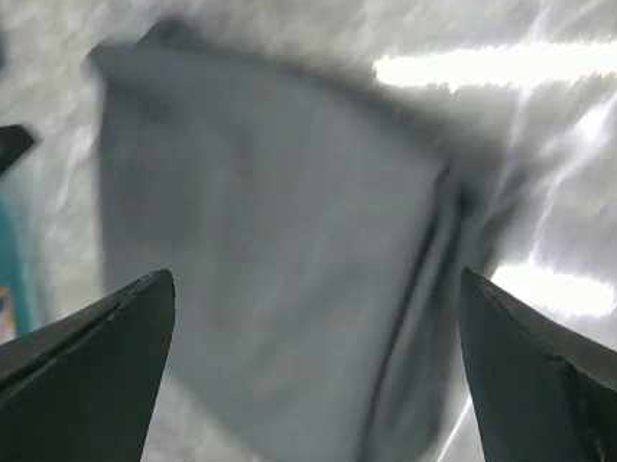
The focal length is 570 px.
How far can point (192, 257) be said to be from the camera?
12.93 inches

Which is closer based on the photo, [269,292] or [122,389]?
[122,389]

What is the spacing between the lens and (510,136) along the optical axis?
0.693ft

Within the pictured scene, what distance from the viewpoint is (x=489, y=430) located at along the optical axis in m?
0.118

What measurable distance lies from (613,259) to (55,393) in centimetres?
18.2

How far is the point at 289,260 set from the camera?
11.04 inches

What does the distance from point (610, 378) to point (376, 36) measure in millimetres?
195

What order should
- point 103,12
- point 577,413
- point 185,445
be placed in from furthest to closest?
point 185,445 > point 103,12 > point 577,413

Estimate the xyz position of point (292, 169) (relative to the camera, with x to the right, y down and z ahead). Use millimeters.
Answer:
(-7, -29, 267)

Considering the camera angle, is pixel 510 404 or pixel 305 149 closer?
pixel 510 404

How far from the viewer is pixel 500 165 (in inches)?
8.53

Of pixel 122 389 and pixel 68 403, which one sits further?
pixel 122 389

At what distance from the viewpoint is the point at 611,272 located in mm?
198

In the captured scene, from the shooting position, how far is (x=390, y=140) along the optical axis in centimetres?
23.7

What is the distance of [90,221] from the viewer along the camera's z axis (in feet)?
1.500

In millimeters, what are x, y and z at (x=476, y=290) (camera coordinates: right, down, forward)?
(38, 14, 128)

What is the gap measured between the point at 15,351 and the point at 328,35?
205 millimetres

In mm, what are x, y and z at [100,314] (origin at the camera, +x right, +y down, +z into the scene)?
(-40, 16, 111)

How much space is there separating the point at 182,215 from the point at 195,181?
2.5 centimetres

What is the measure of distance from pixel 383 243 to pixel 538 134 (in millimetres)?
77

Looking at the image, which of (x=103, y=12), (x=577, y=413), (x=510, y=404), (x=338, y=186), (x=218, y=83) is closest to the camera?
(x=577, y=413)

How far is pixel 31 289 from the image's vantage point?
0.576 meters

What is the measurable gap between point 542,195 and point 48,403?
179mm
